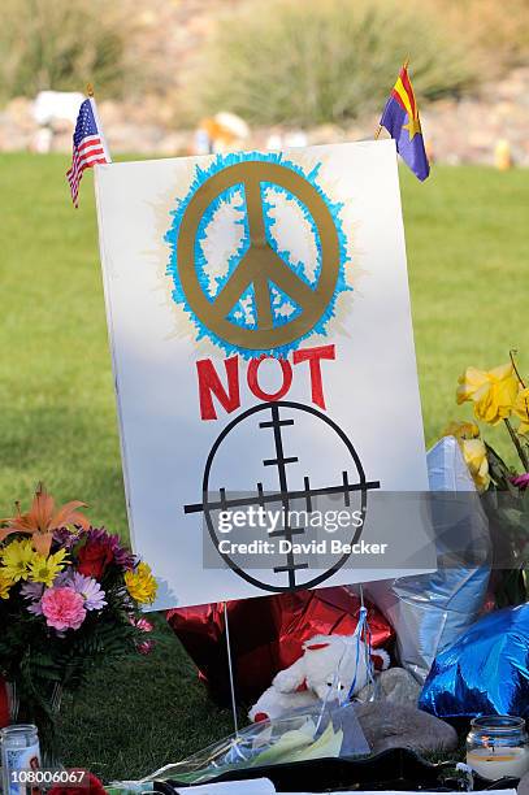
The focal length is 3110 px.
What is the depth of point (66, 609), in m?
6.230
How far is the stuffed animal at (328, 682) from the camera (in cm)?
739.8
